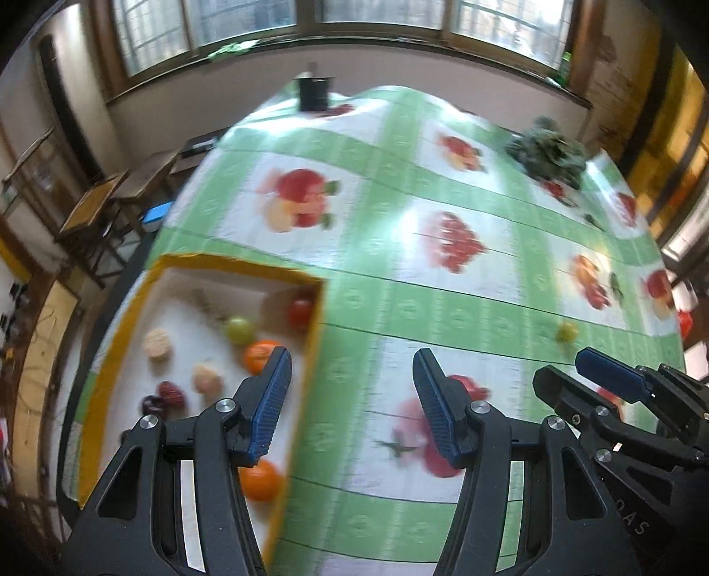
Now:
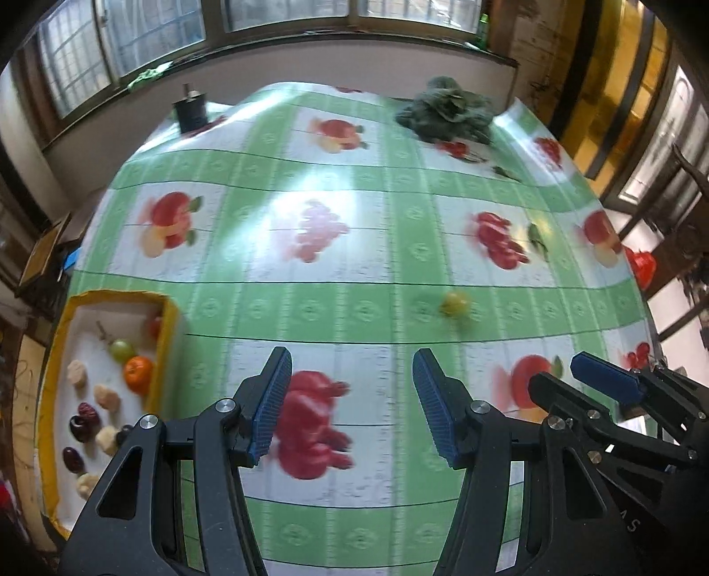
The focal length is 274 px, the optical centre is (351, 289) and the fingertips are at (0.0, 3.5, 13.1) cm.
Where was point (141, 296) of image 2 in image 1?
[280, 272]
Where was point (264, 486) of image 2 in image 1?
[401, 485]
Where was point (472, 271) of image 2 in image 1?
[574, 306]
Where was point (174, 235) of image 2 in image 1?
[307, 215]
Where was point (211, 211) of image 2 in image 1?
[347, 199]
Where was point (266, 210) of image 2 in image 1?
[406, 212]
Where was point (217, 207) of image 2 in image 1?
[354, 196]
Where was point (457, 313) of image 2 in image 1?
[567, 339]
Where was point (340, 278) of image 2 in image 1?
[483, 294]
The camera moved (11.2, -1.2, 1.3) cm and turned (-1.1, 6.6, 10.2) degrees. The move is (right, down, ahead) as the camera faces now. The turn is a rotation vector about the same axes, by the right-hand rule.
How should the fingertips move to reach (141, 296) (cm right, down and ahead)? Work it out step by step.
In image 1: (280, 272)
Lens distortion: too large to triangulate
Depth ≈ 19.7 cm
Right of the camera ≈ -19.3 cm
Down from the camera ≈ 0.6 cm
From the fingertips = (right, down, depth) − fingertips = (-19.3, 0.6, 19.7) − (0.0, 3.5, 13.1) = (-19.3, -2.9, 6.6) cm
Between the fingers? no
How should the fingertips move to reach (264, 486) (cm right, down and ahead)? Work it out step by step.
In image 1: (401, 485)
Lens distortion: too large to triangulate
Depth ≈ 16.1 cm
Right of the camera ≈ -6.6 cm
Down from the camera ≈ 15.0 cm
From the fingertips = (right, down, depth) − fingertips = (-6.6, 15.0, 16.1) − (0.0, 3.5, 13.1) = (-6.6, 11.5, 3.0) cm
Between the fingers? no
